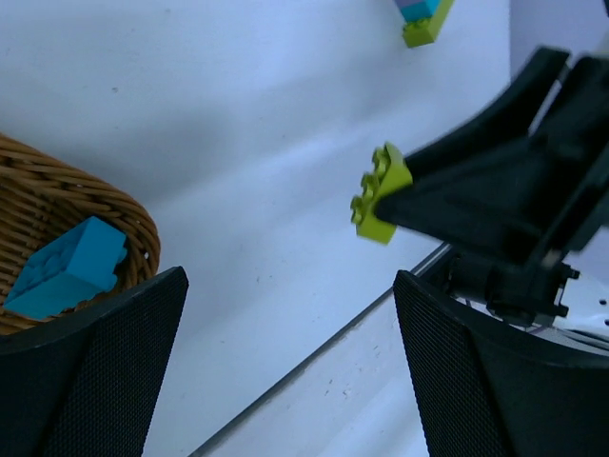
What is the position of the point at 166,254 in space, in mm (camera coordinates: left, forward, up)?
(97, 265, -17)

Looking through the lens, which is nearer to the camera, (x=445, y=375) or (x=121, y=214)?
(x=445, y=375)

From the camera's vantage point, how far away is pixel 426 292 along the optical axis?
0.115 m

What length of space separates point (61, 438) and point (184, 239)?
0.667 ft

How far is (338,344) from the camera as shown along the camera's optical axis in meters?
0.404

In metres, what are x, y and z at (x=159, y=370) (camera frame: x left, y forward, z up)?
(0.048, 0.124, -0.047)

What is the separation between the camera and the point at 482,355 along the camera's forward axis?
0.076 metres

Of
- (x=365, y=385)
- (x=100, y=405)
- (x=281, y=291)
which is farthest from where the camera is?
(x=365, y=385)

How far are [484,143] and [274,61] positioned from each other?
0.177 m

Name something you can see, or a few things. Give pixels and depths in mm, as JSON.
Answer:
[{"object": "teal lego", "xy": [67, 269], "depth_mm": 159}]

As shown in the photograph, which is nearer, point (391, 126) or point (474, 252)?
point (474, 252)

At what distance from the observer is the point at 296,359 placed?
1.213 ft

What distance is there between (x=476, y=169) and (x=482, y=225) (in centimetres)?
3.1

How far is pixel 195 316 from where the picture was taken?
0.945ft

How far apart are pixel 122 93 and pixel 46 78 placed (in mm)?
40

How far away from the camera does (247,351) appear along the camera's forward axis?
0.328 m

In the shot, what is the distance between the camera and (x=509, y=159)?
0.554 ft

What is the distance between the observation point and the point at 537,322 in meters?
0.436
